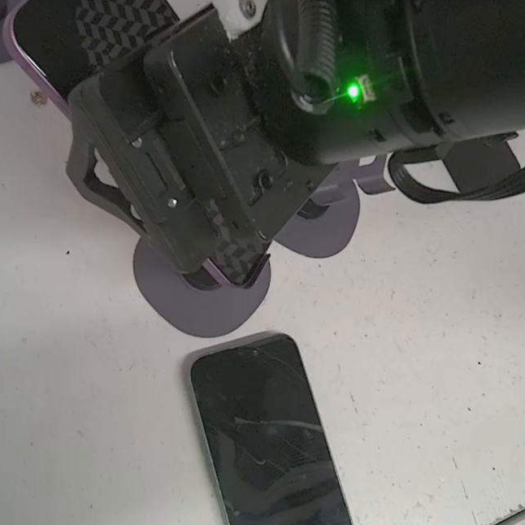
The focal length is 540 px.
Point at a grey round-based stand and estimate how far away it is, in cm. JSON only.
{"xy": [198, 310], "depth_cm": 33.7}
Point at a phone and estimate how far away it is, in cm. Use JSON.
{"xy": [290, 521], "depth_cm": 31.2}
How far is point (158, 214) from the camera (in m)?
0.180
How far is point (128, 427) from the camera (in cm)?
30.2
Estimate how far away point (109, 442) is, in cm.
29.6
